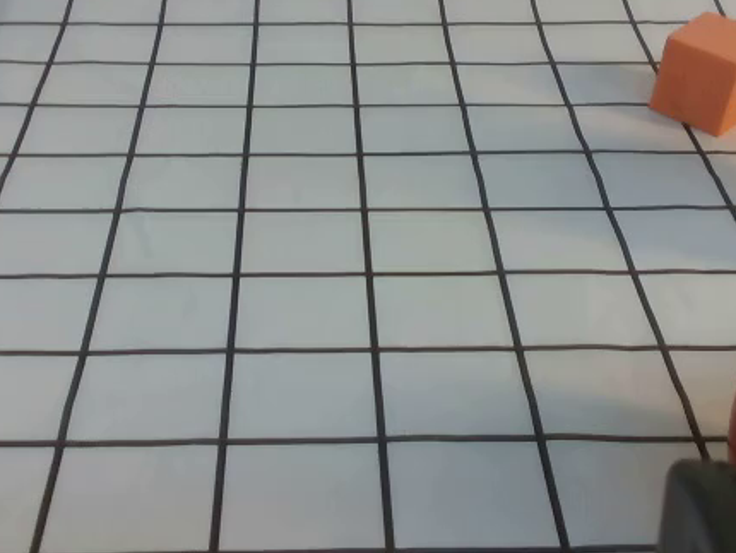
(1) Locate the counter with one point.
Solution: column 314, row 312
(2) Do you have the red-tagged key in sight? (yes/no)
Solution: No.
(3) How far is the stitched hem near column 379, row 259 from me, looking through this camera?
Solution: There isn't a stitched hem in this view.
